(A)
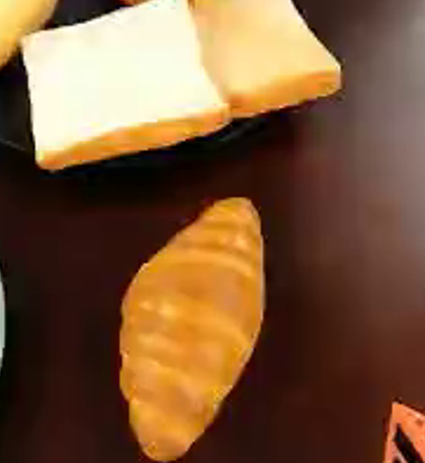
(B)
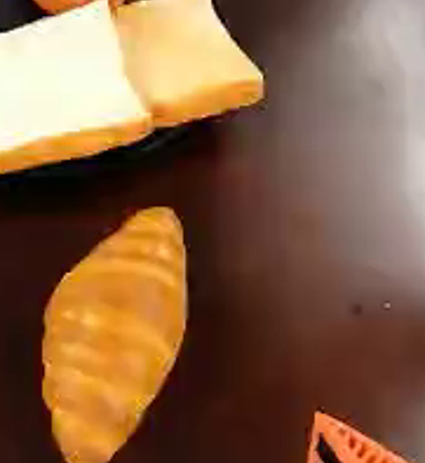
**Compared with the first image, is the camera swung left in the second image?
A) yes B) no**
B

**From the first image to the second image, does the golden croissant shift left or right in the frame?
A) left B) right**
A

